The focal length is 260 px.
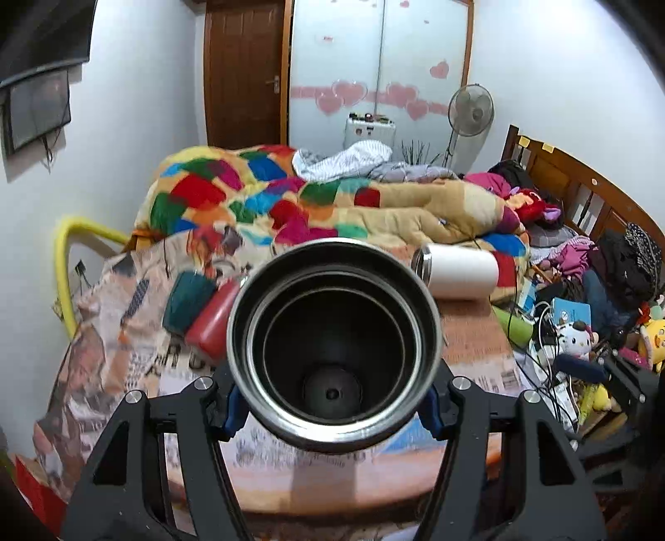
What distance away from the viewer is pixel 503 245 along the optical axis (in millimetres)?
645

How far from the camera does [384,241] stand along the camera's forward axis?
66.4 cm

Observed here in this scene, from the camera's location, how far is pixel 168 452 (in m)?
0.194

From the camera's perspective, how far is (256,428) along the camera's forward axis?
9.43 inches

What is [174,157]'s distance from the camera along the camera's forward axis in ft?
2.541

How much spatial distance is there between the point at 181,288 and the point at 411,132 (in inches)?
85.51

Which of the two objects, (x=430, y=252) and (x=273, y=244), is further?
(x=273, y=244)

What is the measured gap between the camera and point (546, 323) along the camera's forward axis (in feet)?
1.609

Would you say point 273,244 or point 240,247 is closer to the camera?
point 240,247

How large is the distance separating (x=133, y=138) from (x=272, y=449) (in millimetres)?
1894

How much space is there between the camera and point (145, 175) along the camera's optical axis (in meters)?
1.393

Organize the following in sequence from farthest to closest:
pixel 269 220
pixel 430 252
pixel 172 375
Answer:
pixel 269 220, pixel 430 252, pixel 172 375

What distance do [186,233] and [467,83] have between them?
7.815 ft

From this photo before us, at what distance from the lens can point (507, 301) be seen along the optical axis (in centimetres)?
60.8

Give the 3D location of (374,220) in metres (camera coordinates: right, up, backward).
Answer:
(0.117, 0.135, -0.708)

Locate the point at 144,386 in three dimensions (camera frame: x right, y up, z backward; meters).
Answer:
(-0.322, -0.202, -0.312)

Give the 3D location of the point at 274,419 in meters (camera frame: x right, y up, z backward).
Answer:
(-0.017, -0.043, -0.063)

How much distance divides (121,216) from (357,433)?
5.775 ft

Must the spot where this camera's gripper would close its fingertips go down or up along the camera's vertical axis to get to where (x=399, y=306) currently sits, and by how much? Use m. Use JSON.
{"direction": "up", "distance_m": 0.021}

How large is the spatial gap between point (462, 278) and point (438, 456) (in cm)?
25.0

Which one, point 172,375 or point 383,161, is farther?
point 383,161

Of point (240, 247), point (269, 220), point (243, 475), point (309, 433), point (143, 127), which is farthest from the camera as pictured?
point (143, 127)

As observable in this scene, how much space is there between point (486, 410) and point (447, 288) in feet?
1.062

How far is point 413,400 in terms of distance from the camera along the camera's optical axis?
0.067 meters

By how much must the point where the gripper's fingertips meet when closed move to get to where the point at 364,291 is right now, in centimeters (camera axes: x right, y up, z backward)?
(1.2, 2.6, 3.2)

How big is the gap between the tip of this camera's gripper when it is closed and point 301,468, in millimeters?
197

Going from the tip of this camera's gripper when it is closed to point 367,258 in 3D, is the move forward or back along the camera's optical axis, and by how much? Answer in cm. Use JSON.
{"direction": "back", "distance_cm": 3.9}
